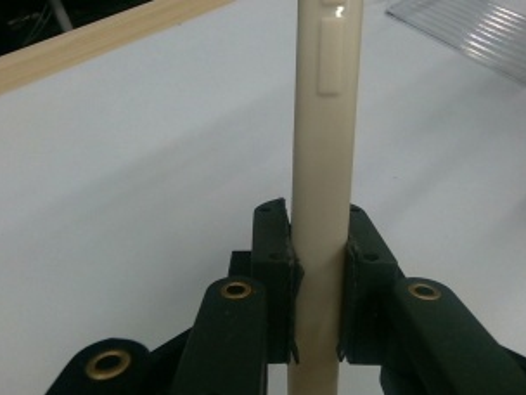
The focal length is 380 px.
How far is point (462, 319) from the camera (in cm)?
6.5
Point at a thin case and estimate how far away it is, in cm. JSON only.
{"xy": [324, 130], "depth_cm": 7.8}
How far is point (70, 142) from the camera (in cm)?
26.1
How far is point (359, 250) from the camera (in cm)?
8.2
